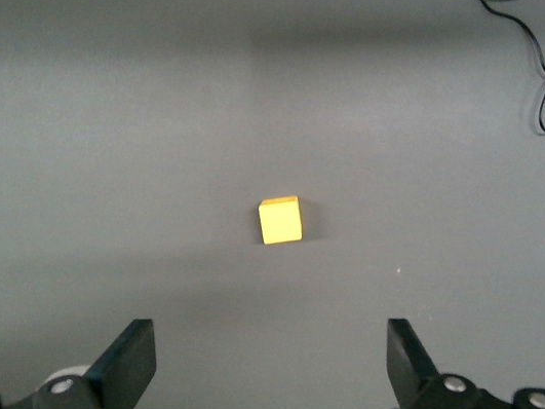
The scene depth at the block near (279, 220) is 20 in.
From the block near (279, 220) to the spot at (121, 249) it is 10 in.
The spot at (453, 277) lies at roughly 22 in from the camera.
